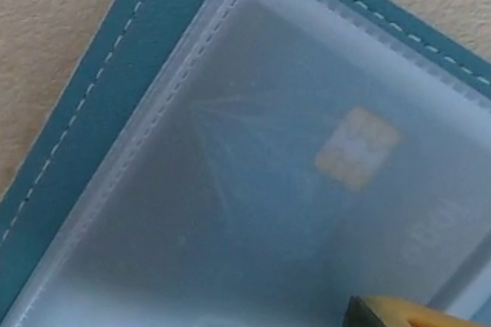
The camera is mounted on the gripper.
Would swinging the camera left bring the card holder at 109,71 closer to the middle of the image?
=> yes
Sliding the camera sideways to centre the card holder at 109,71, which way should it move, left or right?
=> left
